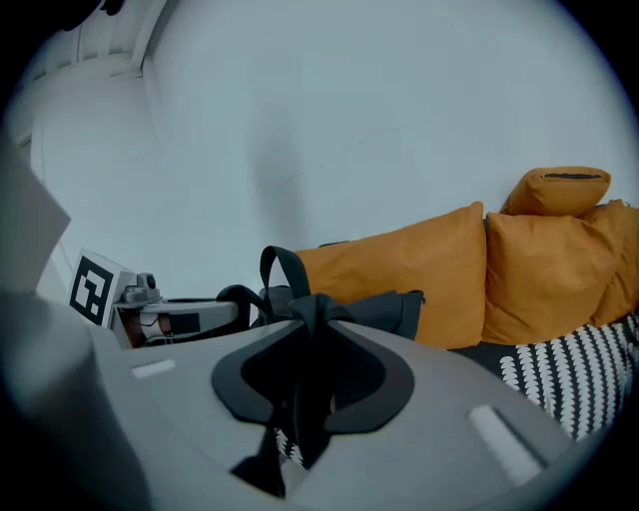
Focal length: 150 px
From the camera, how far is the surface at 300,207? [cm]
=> 59.0
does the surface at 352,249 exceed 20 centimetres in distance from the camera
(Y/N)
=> Y
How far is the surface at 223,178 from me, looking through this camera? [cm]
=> 65.5
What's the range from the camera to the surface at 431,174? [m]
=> 0.333
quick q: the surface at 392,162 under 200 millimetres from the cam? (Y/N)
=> N
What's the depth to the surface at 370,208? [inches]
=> 18.6
